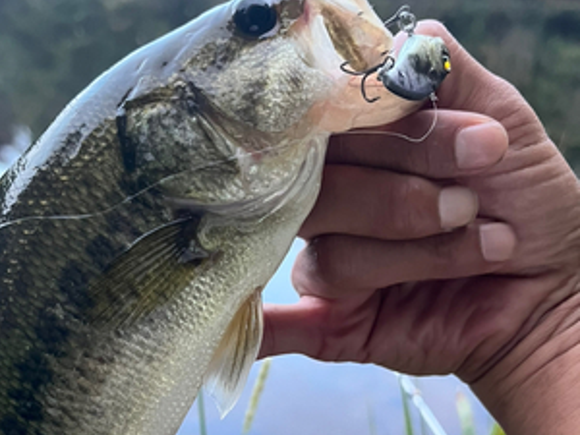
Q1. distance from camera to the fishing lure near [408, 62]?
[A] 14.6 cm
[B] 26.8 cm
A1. B

